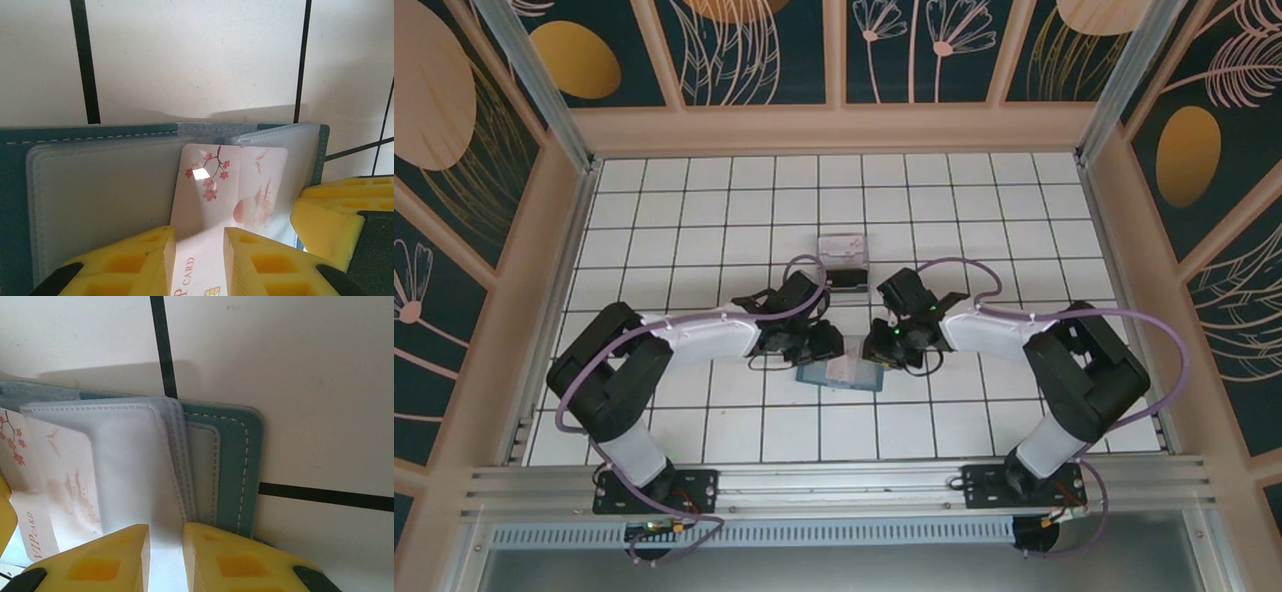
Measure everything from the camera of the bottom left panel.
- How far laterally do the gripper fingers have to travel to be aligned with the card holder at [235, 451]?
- Maybe 1.7 centimeters to the right.
